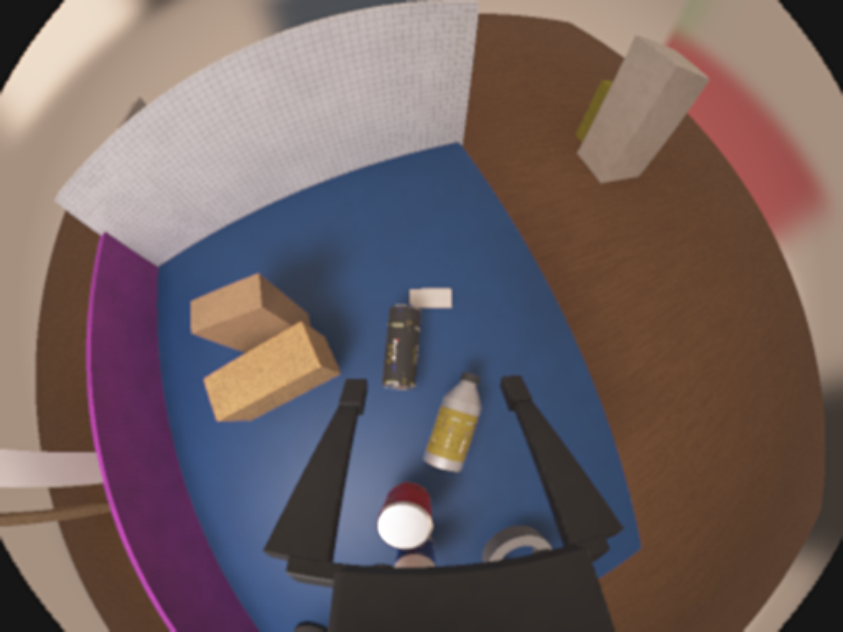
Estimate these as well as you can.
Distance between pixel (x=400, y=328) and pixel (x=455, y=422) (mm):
164
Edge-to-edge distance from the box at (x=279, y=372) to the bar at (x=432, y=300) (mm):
159
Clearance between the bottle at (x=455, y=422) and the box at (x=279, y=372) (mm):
175
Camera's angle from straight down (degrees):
16
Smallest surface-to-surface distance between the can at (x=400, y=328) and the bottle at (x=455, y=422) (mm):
47
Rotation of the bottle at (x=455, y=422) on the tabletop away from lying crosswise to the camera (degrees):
72
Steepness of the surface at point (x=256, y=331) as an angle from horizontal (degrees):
90
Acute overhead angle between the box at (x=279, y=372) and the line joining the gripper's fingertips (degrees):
28
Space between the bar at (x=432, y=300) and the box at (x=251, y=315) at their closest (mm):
183
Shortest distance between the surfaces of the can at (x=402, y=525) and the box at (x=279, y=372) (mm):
211
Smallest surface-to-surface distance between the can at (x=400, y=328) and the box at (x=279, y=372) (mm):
76
